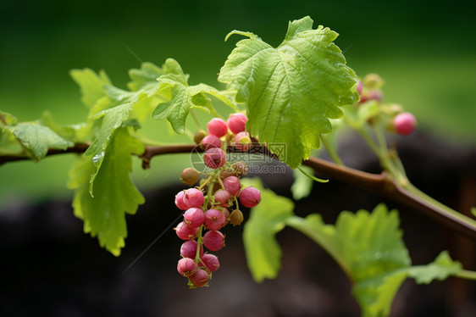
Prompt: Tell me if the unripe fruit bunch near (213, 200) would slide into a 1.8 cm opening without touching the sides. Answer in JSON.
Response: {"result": false}

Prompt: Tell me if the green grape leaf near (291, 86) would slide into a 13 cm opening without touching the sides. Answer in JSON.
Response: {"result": true}

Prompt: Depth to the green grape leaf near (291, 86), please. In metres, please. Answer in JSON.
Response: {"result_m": 0.314}

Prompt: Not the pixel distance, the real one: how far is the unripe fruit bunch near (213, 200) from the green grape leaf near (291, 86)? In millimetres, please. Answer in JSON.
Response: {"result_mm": 64}

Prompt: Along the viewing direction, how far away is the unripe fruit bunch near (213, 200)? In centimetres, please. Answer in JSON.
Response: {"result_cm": 32.0}

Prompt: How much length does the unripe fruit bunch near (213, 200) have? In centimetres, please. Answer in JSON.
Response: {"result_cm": 8.4}

